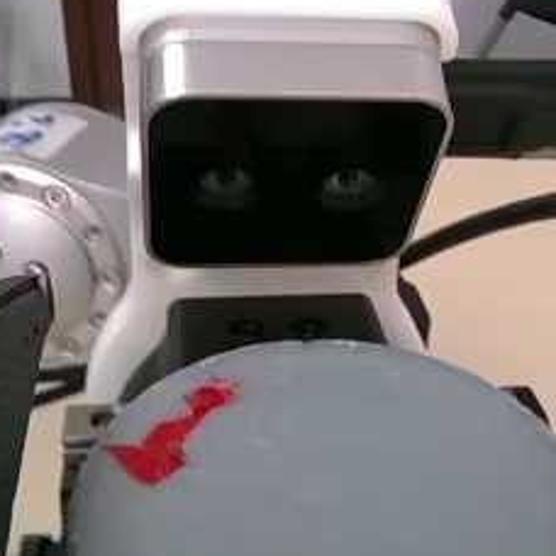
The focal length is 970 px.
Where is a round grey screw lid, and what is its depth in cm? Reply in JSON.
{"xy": [335, 545], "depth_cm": 7.6}
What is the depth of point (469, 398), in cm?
9.2
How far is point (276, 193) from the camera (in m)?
0.14
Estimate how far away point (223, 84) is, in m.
0.13
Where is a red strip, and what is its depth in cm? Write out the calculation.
Location: (152, 459)
Opposite edges: (125, 470), (237, 397)
Span in pixels = √((237 − 125)² + (470 − 397)²) = 134 px
Physical span ≈ 1.2 cm
Distance from the camera = focal length × physical span / span in pixels = 970 × 1.2 / 134 = 8.7 cm
